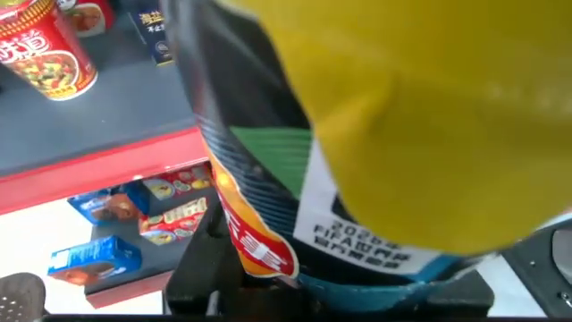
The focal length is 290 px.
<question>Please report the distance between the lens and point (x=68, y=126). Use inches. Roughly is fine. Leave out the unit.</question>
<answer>12</answer>
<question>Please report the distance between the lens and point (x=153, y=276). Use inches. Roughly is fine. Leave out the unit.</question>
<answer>21</answer>
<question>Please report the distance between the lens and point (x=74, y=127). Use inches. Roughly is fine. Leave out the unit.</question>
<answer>12</answer>
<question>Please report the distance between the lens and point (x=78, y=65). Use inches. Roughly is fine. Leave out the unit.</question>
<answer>12</answer>
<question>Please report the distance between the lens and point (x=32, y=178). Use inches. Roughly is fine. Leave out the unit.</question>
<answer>11</answer>
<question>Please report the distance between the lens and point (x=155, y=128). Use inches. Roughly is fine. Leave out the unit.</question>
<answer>11</answer>
